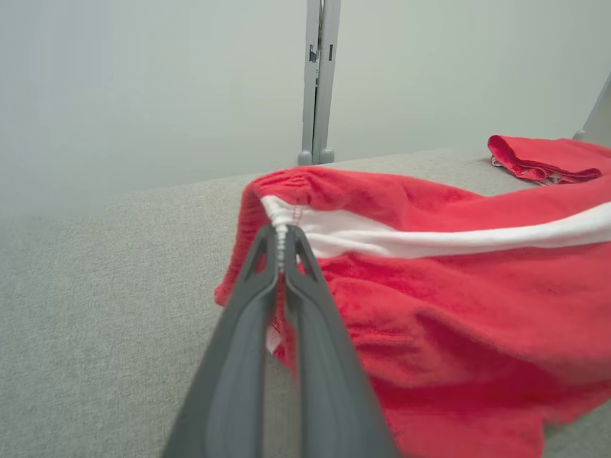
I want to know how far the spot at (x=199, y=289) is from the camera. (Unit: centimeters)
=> 27.3 centimeters
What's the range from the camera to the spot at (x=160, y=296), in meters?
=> 0.265 meters
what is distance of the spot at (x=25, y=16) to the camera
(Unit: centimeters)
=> 48.6 centimeters
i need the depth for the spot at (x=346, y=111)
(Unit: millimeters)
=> 846 millimeters
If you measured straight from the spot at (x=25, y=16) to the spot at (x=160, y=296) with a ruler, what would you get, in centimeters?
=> 63.9 centimeters
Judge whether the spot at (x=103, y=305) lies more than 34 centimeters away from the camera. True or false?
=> False
